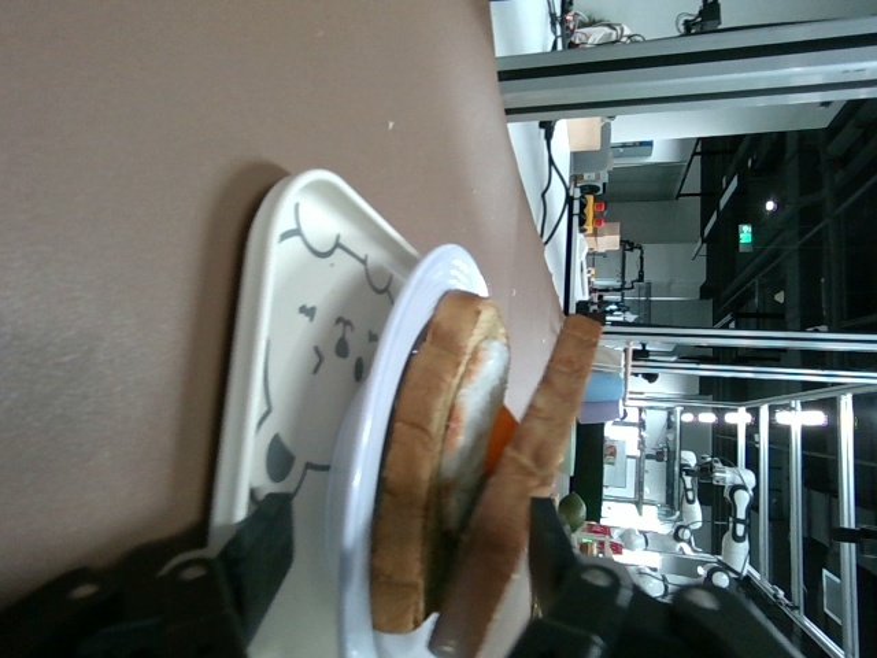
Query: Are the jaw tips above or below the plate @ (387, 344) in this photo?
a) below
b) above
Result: a)
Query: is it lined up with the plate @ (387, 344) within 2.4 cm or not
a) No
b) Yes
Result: a)
